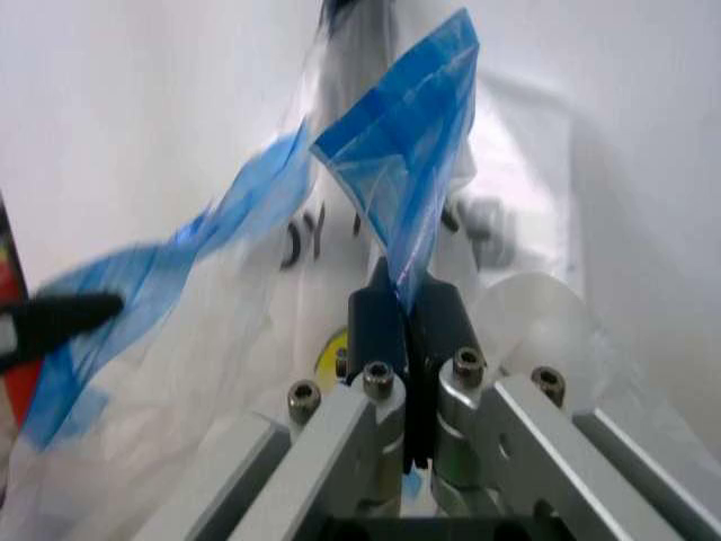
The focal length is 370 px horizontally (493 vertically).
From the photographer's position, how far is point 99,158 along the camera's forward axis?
524 millimetres

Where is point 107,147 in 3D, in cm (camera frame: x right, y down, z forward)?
(-35.3, -13.3, 51.1)

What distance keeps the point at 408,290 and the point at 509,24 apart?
22.7 centimetres

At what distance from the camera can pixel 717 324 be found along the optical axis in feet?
0.808

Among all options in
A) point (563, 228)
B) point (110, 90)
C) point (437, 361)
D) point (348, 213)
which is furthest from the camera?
point (110, 90)

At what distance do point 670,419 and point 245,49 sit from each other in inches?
17.51

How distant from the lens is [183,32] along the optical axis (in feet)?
1.338

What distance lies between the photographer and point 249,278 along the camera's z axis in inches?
14.54

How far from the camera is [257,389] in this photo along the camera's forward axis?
37.8 cm

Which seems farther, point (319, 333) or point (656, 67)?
point (319, 333)

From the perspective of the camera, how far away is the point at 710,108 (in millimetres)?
227

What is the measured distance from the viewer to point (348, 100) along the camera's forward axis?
0.290 m

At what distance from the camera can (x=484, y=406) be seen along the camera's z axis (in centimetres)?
8.3

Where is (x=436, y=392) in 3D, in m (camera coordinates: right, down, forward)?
(0.021, 0.024, 0.096)

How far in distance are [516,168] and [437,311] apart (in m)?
0.167

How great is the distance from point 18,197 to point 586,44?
34.65 inches

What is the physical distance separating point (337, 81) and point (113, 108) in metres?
0.374

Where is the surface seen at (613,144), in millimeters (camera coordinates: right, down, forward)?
(179, -67, 253)

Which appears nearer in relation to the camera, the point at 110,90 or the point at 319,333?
the point at 319,333

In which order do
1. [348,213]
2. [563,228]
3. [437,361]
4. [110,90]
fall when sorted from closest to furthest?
1. [437,361]
2. [563,228]
3. [348,213]
4. [110,90]

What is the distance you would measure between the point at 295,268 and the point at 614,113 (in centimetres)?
26.4

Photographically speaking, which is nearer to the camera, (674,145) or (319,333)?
(674,145)

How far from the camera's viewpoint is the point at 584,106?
255mm
